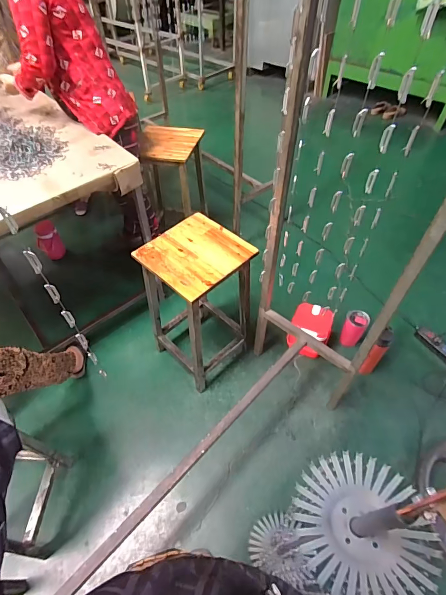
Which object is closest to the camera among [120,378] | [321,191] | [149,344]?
[120,378]

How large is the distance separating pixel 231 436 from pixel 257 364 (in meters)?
0.344

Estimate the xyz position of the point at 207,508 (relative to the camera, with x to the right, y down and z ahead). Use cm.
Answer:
(-6.2, 75.6, 122.7)

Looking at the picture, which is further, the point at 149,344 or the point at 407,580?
the point at 149,344

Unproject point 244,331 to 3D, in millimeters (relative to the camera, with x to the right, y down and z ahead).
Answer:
(82, 143, 1453)

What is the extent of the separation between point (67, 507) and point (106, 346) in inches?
26.27

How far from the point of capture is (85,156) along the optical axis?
121.1 centimetres

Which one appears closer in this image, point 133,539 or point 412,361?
point 133,539

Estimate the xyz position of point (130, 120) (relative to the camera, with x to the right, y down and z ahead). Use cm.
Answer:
(-39.2, -73.8, 142.2)

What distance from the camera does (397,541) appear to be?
0.536m

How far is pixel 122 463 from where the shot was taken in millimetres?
1324

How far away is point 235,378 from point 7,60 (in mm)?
2043

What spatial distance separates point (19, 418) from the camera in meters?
1.356

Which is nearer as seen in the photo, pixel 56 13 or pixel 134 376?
pixel 56 13

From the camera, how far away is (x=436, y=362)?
1.567m

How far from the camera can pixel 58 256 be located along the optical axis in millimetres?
1999

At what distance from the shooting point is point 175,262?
1102 millimetres

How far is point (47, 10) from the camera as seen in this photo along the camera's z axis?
1.127 meters

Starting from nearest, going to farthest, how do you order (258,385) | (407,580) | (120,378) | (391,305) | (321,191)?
(407,580) < (391,305) < (258,385) < (120,378) < (321,191)

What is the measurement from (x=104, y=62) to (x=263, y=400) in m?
1.476

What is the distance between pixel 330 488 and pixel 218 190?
2231 millimetres

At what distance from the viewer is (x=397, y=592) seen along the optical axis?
0.494m

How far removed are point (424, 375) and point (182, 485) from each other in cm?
111.2
